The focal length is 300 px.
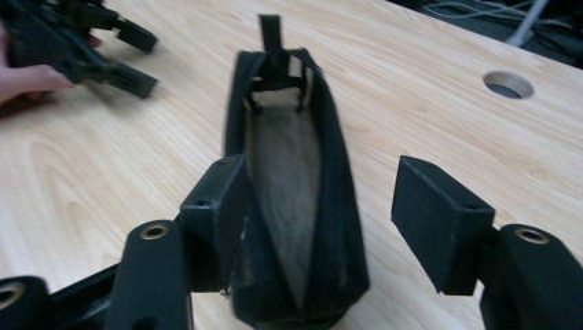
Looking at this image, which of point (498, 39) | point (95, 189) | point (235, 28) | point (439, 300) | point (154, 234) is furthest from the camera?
point (498, 39)

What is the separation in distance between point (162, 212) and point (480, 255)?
0.21 meters

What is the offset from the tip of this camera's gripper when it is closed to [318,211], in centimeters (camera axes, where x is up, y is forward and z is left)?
(-1.6, 3.1, -0.4)

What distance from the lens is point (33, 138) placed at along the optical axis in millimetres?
271

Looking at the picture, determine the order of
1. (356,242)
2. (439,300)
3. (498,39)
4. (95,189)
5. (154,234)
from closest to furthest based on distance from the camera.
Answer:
(154,234)
(356,242)
(439,300)
(95,189)
(498,39)

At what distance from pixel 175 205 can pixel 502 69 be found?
14.84 inches

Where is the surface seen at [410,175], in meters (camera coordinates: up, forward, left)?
(-0.003, 0.092, -0.037)

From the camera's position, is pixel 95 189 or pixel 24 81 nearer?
pixel 95 189

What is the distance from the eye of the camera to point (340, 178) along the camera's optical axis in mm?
155

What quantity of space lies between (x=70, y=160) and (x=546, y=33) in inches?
85.99

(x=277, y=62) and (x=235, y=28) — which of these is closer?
(x=277, y=62)

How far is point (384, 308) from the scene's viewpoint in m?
0.18

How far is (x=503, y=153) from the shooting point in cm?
26.0

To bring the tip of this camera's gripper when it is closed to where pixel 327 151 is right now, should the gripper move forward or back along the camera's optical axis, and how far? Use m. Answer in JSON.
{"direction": "forward", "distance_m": 0.048}

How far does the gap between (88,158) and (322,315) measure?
0.23 metres

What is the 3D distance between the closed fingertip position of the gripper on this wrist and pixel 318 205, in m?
0.04

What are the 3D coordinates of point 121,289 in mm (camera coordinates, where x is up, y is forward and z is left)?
(-22, 53, 30)

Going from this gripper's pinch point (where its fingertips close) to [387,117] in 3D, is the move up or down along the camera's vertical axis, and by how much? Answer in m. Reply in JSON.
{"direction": "up", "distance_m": 0.052}

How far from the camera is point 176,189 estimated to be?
9.29 inches

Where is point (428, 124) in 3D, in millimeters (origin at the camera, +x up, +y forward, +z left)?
(38, 283, -130)

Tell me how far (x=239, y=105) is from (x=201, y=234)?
0.14 metres

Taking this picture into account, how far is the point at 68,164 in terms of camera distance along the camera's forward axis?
9.92 inches

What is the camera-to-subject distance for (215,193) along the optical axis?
0.251ft

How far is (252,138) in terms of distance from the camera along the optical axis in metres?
0.26

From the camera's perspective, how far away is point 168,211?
0.733 ft

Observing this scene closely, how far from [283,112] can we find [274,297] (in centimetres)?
19.6

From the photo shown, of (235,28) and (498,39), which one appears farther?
(498,39)
